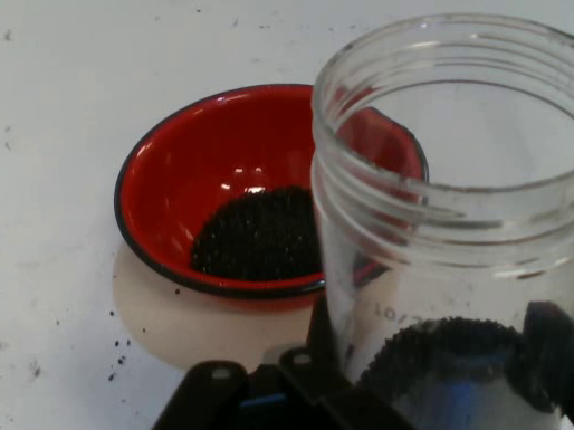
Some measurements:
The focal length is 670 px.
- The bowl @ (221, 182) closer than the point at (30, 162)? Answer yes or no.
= yes
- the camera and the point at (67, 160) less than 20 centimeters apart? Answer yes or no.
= no
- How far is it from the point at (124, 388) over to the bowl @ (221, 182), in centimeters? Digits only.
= 12.7
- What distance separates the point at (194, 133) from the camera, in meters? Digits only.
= 0.380
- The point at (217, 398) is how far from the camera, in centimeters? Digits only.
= 12.8
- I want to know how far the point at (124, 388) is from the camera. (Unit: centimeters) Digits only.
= 32.9
